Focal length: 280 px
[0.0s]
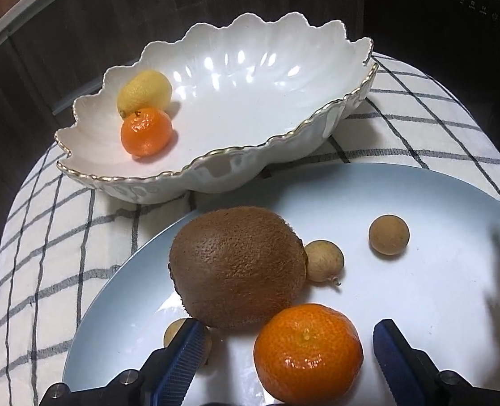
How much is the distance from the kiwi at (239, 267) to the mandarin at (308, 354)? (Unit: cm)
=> 4.3
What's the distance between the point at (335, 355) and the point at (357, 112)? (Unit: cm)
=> 22.3
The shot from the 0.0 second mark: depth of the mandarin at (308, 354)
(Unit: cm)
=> 8.5
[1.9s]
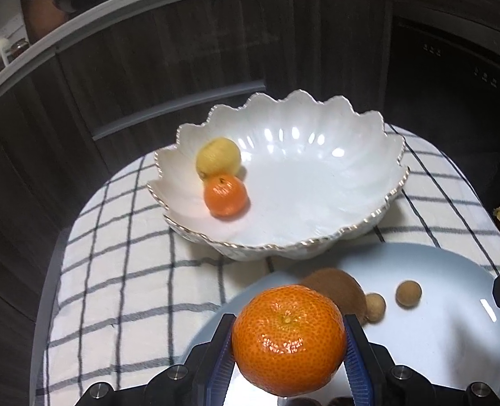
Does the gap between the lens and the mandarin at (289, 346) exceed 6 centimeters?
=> Yes
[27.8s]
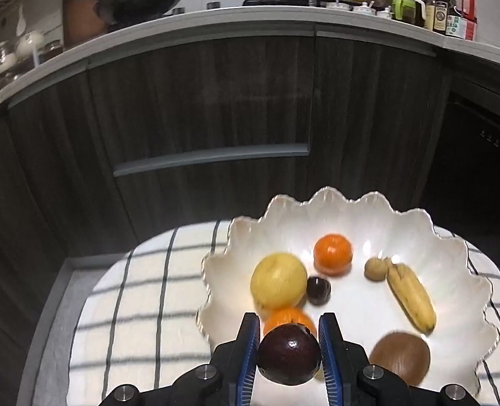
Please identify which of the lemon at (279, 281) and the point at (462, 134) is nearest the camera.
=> lemon at (279, 281)
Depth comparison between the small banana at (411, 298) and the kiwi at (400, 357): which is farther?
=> small banana
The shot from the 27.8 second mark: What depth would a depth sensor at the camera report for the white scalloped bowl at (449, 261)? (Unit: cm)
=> 24.4
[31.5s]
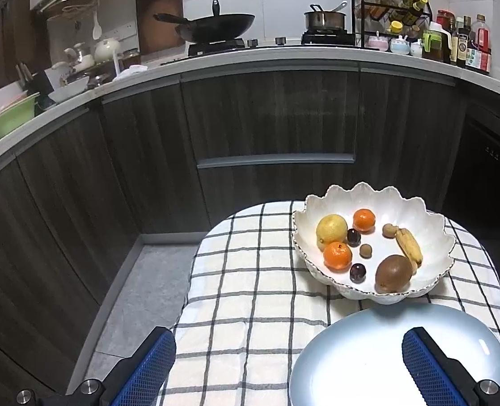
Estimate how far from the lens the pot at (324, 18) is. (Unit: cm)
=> 89.7
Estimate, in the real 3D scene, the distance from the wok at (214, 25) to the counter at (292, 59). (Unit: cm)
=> 38.0
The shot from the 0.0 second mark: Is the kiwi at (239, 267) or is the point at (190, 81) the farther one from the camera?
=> point at (190, 81)
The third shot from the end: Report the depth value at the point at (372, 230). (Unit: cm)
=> 27.4
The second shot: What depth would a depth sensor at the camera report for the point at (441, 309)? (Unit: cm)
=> 18.9
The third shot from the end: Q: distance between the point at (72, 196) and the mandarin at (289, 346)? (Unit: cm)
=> 113.2
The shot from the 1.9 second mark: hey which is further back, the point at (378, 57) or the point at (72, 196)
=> point at (72, 196)
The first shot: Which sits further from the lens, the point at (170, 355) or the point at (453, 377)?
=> point at (170, 355)
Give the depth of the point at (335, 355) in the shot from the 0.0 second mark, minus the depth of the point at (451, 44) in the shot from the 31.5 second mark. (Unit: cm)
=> -71.9
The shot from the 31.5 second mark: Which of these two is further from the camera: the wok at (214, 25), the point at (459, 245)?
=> wok at (214, 25)
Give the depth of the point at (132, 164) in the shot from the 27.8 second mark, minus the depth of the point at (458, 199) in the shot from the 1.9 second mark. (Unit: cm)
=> 49.0
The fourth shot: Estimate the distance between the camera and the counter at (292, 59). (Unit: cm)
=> 79.6
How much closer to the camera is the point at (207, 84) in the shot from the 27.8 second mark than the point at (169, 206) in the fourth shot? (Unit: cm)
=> 52.7
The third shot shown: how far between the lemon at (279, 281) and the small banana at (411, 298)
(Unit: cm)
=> 14.1
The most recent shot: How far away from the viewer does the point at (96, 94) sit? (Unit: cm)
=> 90.7
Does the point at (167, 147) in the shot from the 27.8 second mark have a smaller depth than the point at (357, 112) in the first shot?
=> No
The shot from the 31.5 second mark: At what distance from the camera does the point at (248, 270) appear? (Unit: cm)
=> 46.8
